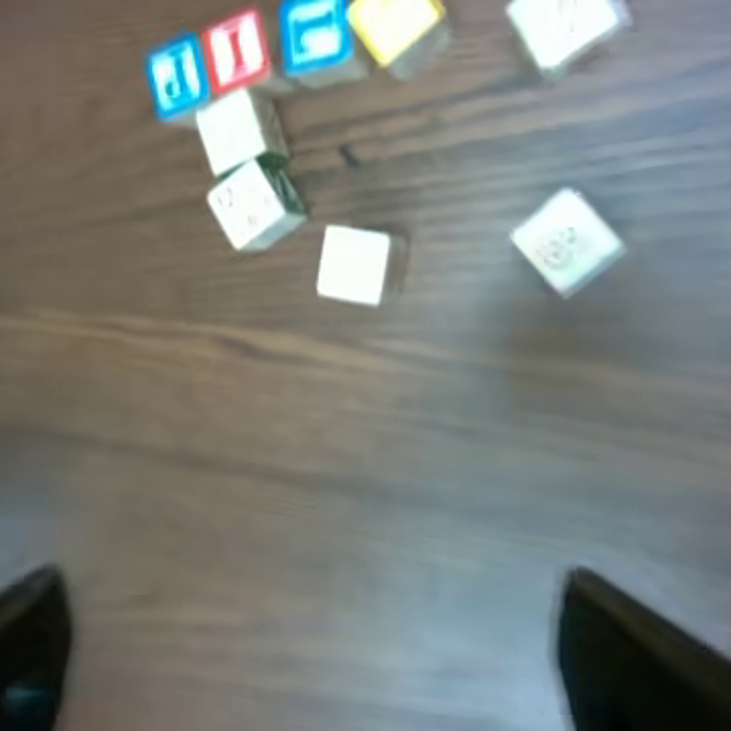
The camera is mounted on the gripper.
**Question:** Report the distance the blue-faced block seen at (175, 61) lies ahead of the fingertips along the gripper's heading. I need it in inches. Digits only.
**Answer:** 11

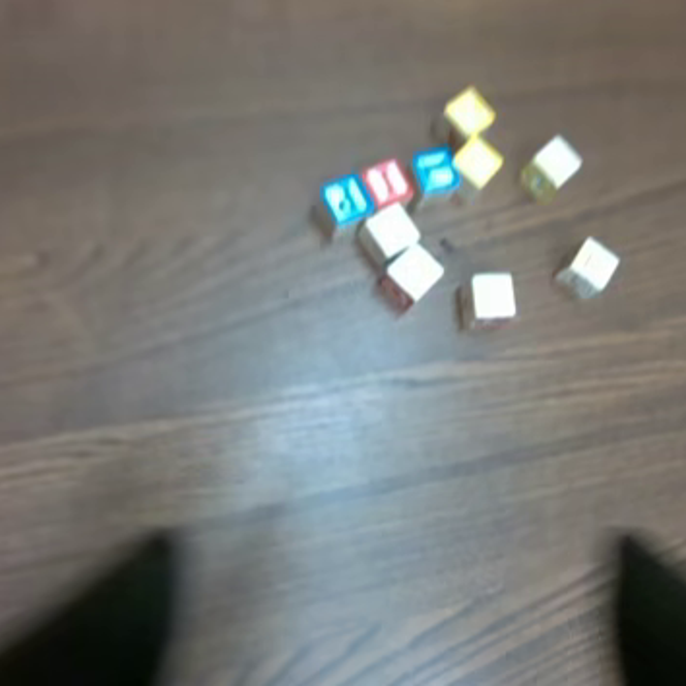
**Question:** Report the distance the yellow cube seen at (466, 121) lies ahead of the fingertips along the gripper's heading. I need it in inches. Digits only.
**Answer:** 17

